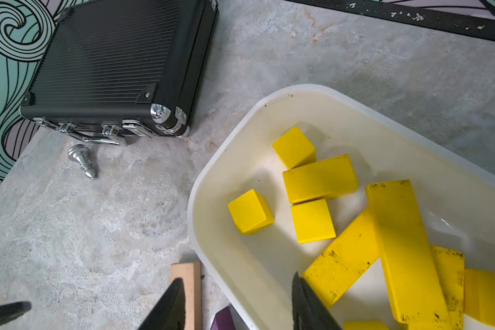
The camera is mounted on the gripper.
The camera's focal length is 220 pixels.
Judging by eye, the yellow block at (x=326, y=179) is nineteen centimetres from the camera.
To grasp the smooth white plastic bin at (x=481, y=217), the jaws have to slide right.
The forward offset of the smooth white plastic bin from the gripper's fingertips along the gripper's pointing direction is six centimetres.
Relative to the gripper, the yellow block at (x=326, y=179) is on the right.
